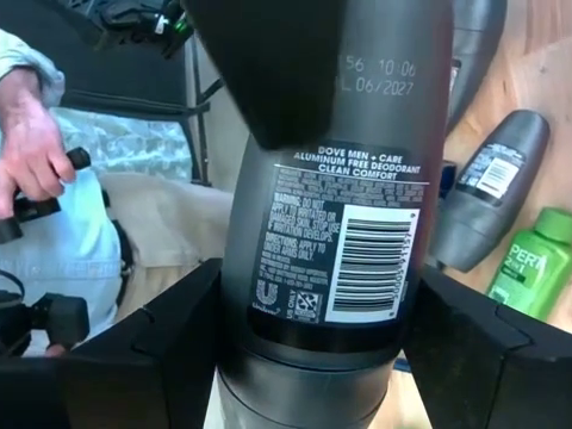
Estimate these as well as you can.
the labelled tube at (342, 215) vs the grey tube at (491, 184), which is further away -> It would be the grey tube.
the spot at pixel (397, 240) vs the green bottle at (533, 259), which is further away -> It would be the green bottle at (533, 259).
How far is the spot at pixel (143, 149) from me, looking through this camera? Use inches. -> Maybe 81.8 in.
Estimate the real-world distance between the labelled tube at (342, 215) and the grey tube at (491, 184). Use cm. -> I'd say 21.9 cm.
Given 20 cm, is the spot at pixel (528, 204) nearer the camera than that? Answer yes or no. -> No.
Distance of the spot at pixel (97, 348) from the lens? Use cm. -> Looks like 5.9 cm.
